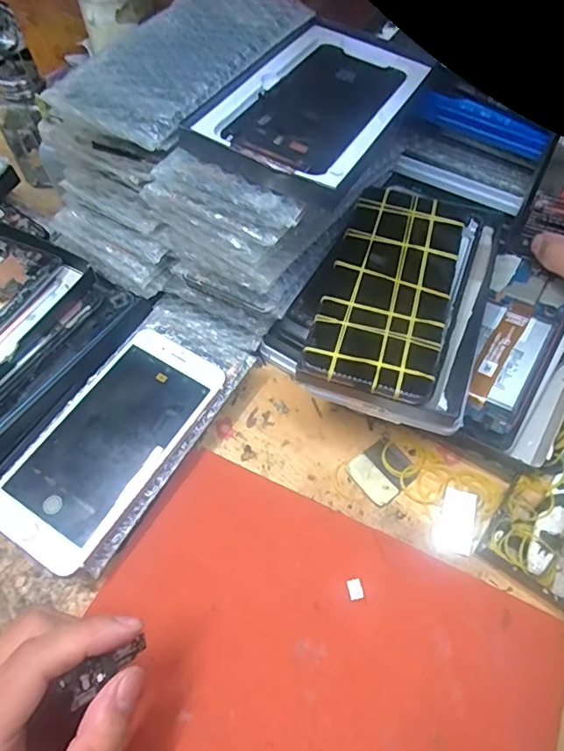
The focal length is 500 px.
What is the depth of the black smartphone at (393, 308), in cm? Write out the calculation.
Opposite edges: (416, 194), (359, 389)
Real span across the view ≈ 12.9 cm
Span in the image = √((416 - 359)² + (389 - 194)²) = 203 px
Distance = focal length × real span / span in the image = 500 × 12.9 / 203 = 31.8 cm
